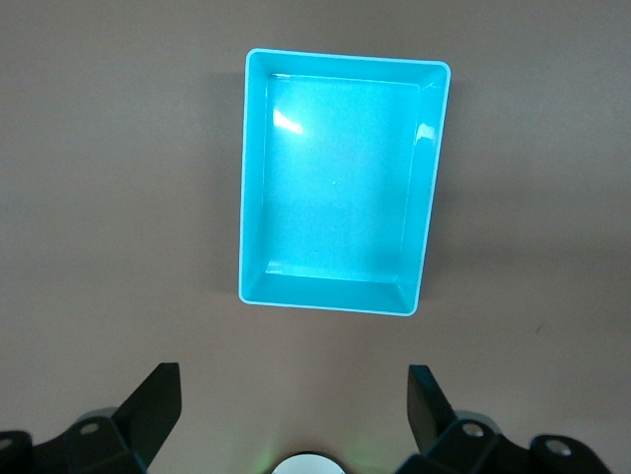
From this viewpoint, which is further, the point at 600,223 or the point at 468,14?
the point at 600,223

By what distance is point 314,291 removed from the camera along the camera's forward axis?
57.2cm

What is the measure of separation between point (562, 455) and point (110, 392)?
762 millimetres

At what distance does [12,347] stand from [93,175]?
0.347m

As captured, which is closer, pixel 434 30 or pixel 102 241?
pixel 434 30

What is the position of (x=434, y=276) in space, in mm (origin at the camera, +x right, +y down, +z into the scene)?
(191, 64, 620)

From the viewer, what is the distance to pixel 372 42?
0.542 metres

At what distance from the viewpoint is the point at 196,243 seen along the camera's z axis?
61.6cm

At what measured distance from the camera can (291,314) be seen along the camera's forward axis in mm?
640

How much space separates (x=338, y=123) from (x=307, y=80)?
75 mm

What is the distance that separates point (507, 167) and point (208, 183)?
1.488 feet

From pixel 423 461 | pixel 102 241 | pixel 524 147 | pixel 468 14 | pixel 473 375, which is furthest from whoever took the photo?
pixel 473 375

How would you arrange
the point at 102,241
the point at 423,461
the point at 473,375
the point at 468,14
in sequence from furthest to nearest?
the point at 473,375
the point at 102,241
the point at 468,14
the point at 423,461

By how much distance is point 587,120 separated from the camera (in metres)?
0.559

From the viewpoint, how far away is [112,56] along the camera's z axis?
555 mm

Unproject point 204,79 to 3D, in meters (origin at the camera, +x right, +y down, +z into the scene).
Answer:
(-0.160, -0.228, 0.559)

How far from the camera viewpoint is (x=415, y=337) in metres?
0.645

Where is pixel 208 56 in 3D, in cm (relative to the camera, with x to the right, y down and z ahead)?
(-15.2, -25.7, 55.2)

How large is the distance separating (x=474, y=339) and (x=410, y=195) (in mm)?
275

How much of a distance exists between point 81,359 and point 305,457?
432 millimetres

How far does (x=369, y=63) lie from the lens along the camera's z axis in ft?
1.530

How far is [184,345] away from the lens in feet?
2.157

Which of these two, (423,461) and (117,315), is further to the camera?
(117,315)
